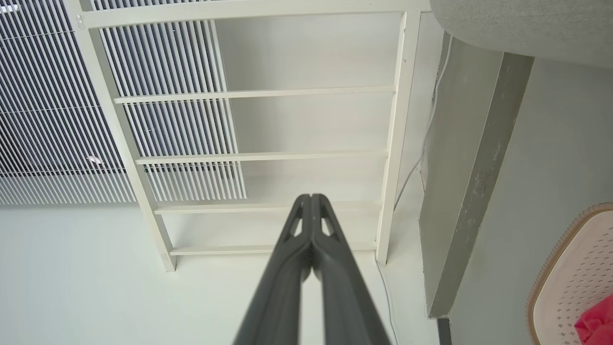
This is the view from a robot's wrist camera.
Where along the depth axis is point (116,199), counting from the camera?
Approximately 110.9 centimetres.

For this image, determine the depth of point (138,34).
Close to 71.6 centimetres.

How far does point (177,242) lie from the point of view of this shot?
I'd say 104.4 centimetres.

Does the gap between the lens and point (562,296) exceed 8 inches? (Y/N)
Y

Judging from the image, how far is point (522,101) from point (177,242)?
Looks like 119.1 centimetres.

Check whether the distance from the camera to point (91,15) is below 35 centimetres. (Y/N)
N

